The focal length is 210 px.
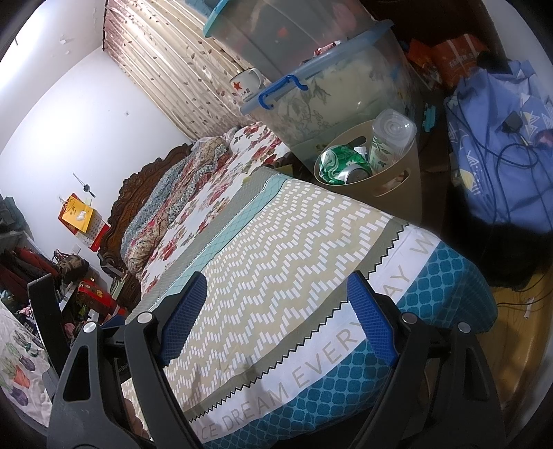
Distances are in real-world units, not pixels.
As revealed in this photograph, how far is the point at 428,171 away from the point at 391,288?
0.475m

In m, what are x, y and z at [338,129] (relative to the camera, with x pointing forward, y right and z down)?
(0.497, 0.161, -0.240)

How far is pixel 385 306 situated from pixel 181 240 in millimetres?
1055

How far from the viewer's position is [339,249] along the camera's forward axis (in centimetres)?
23.7

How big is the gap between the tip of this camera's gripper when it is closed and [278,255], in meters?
0.173

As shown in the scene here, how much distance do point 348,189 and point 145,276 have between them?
126.5 cm

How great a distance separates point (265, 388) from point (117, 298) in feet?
7.204

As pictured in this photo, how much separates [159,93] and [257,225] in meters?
2.445

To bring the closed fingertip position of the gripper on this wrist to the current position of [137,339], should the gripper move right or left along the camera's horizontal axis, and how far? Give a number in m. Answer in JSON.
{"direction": "left", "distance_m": 0.051}

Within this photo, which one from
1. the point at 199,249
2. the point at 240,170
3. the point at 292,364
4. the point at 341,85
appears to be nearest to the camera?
the point at 292,364

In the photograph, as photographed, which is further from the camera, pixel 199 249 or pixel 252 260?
pixel 199 249

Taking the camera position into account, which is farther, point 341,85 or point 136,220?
point 136,220

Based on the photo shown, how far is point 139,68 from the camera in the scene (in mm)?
1548

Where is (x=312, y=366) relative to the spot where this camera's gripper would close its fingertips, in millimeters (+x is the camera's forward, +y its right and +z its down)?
(28, 31, 93)

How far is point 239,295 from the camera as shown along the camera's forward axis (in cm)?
29.2

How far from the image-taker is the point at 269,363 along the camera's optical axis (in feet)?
0.607

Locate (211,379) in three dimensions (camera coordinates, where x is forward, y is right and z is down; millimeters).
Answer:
(207, -84, 200)

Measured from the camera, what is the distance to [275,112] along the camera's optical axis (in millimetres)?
562

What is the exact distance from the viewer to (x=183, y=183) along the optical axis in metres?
1.696

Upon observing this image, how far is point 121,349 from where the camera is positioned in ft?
0.185

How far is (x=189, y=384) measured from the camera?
21.9 centimetres

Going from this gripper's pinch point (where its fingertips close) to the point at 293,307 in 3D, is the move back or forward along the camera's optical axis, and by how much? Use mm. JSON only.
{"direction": "forward", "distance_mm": 92}

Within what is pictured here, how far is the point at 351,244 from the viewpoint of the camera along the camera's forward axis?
0.749 feet

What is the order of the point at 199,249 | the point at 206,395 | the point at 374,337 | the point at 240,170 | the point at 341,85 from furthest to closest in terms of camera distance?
the point at 240,170 → the point at 199,249 → the point at 341,85 → the point at 206,395 → the point at 374,337

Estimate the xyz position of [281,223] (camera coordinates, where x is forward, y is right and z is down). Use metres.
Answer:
(0.355, 0.007, 0.002)

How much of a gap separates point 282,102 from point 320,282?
49.4 centimetres

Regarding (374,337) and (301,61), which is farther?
(301,61)
